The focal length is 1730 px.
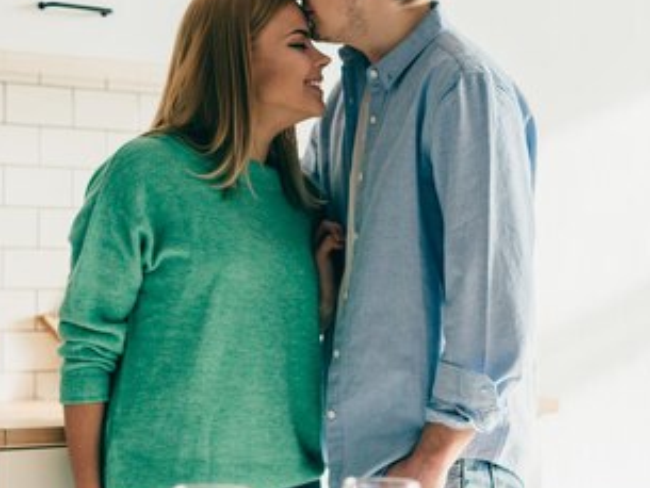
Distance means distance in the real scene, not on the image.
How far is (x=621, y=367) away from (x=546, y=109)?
769 mm

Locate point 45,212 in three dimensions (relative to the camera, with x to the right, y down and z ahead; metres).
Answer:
(-0.59, -0.07, 3.66)

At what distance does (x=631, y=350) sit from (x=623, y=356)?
0.04 metres

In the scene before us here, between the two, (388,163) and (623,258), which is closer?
(388,163)

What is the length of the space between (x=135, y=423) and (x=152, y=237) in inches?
10.6

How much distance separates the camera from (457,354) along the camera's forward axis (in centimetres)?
241

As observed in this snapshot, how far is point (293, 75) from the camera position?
2602 millimetres

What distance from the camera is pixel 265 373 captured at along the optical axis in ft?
8.33

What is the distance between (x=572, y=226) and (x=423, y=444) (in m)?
2.45

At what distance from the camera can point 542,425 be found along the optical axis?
475cm

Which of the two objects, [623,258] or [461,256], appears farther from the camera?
[623,258]

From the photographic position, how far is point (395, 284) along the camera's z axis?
249 centimetres

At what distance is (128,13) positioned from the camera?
3342 mm

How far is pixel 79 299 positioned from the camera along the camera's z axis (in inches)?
97.6

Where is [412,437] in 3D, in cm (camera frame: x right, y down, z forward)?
(13, 28, 248)

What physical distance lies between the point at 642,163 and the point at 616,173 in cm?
10

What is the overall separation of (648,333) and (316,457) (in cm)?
252

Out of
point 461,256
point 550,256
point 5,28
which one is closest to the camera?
point 461,256

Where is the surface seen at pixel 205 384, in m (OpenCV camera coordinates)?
(-0.17, 0.20, 2.49)

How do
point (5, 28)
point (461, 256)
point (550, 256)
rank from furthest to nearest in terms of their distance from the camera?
point (550, 256) > point (5, 28) > point (461, 256)

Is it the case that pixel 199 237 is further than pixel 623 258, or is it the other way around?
pixel 623 258

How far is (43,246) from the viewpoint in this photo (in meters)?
3.65

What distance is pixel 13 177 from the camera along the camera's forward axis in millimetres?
3616
